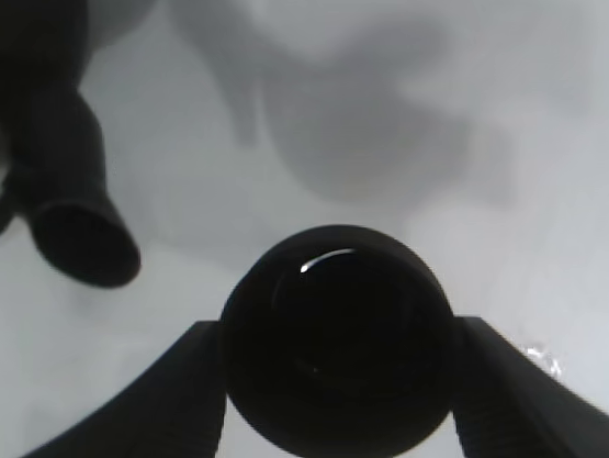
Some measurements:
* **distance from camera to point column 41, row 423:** 0.212 m
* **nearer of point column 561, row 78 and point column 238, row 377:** point column 238, row 377
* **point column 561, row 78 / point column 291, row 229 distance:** 0.100 m
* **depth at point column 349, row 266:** 0.145 m
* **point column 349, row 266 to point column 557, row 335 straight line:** 0.090 m
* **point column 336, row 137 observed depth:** 0.182 m
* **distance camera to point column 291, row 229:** 0.190 m
